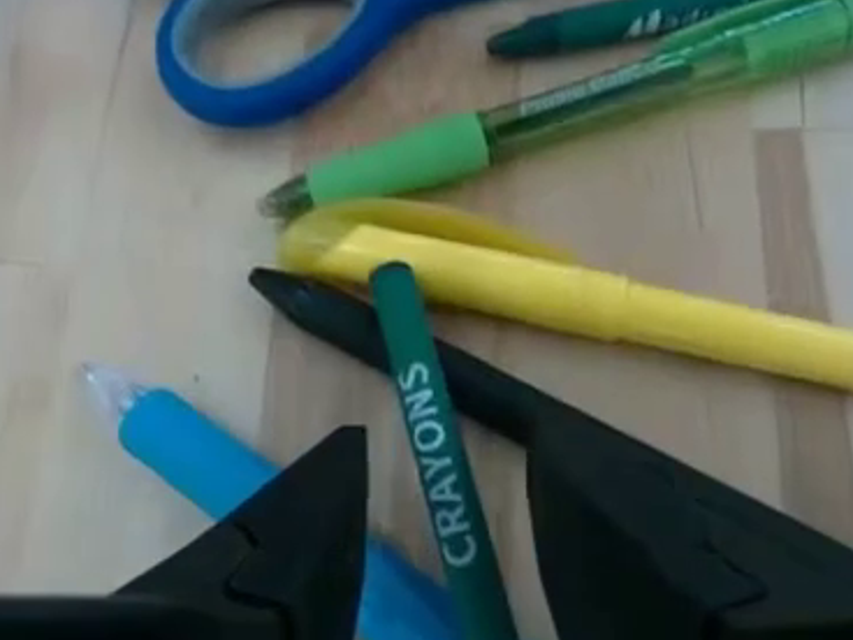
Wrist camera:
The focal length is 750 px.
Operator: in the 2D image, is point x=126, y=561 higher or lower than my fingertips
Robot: lower
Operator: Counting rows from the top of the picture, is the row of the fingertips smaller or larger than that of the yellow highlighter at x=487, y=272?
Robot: larger
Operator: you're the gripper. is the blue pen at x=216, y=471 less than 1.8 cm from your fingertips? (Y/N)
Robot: N
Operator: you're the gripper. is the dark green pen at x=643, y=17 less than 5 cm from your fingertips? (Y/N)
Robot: N
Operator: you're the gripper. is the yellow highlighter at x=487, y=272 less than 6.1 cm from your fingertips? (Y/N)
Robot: Y
